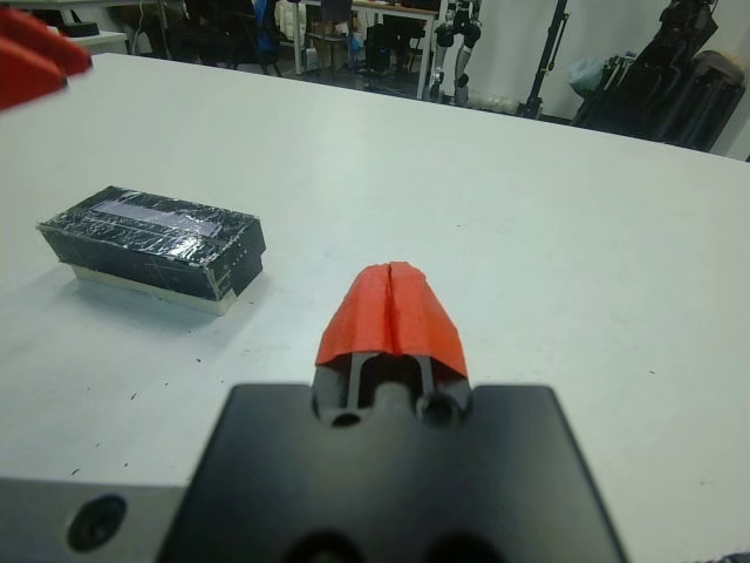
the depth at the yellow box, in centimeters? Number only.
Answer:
can't see any yellow box
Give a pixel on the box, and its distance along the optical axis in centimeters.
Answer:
x=154, y=290, 20.2 cm
